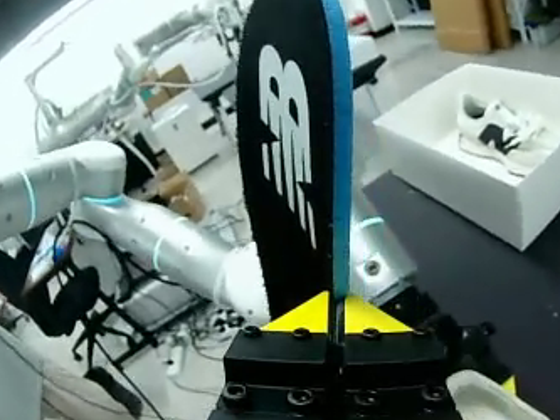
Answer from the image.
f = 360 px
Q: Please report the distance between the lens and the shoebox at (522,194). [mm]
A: 386 millimeters
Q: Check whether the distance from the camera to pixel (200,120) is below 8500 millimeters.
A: Yes
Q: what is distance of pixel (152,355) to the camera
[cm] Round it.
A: 189 centimeters
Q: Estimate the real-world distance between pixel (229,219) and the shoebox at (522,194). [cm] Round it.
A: 228 centimeters
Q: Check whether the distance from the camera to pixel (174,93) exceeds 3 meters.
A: Yes
